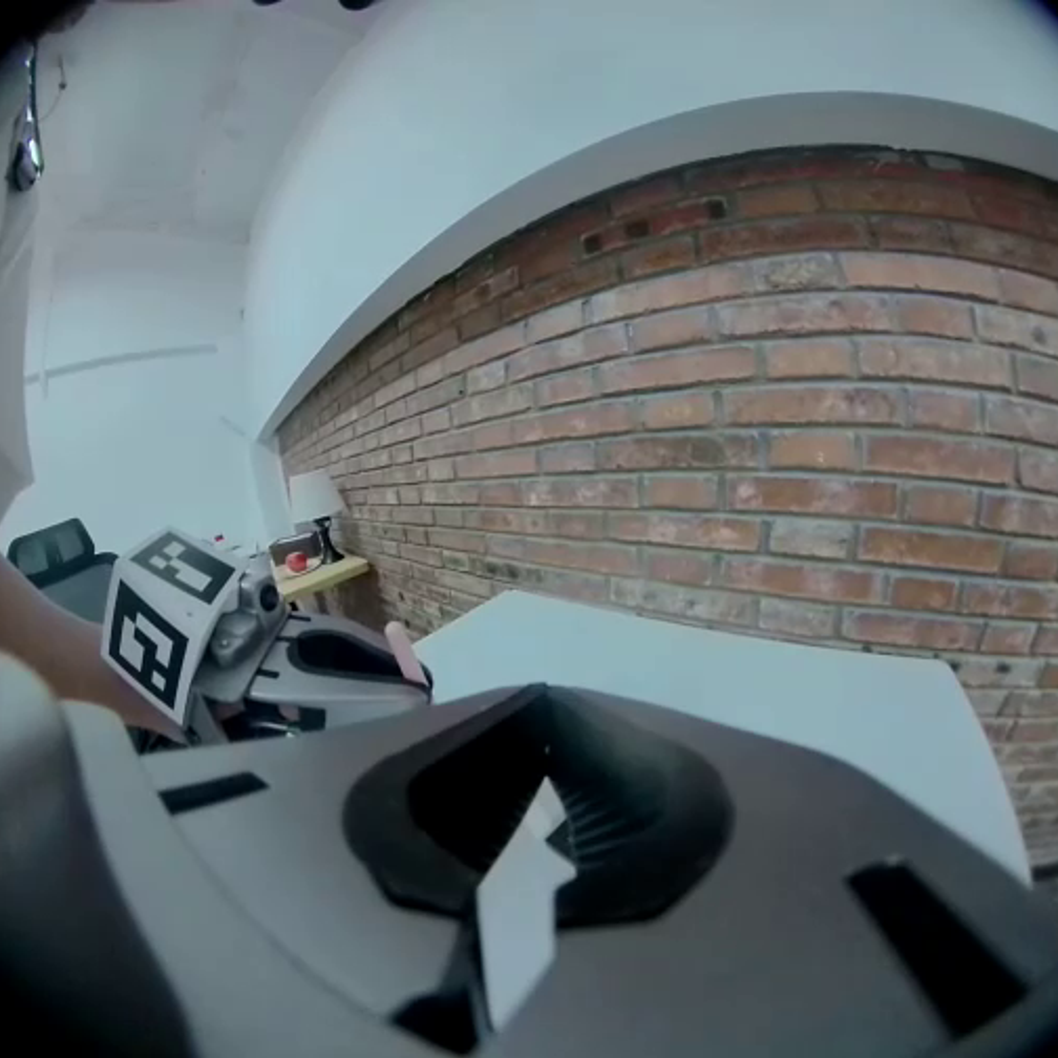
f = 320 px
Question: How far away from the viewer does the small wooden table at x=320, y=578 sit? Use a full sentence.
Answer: Relative to the camera, the small wooden table at x=320, y=578 sits at a depth of 89.7 centimetres.

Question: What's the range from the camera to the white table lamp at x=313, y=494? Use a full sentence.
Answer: In camera coordinates, the white table lamp at x=313, y=494 has a depth of 94.9 centimetres.

